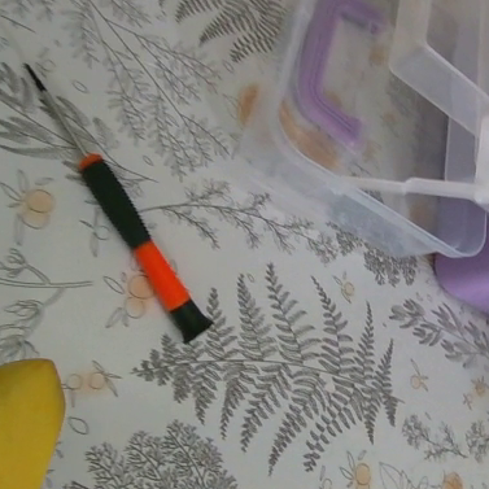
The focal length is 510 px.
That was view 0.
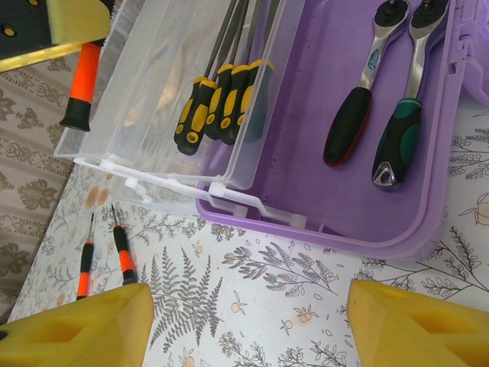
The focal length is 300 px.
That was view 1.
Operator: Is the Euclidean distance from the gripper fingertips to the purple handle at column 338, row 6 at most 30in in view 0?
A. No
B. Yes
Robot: B. Yes
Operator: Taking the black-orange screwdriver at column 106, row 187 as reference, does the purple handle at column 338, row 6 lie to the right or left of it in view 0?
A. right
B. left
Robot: A. right
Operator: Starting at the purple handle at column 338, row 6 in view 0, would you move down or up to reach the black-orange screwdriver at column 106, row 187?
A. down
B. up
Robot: A. down
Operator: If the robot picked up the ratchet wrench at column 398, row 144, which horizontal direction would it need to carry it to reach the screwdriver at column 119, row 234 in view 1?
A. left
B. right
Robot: A. left
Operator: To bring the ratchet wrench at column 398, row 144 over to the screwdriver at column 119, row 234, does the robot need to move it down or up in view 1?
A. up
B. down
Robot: B. down
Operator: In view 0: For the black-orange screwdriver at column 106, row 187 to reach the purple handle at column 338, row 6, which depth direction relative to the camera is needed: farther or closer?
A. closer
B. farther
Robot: B. farther
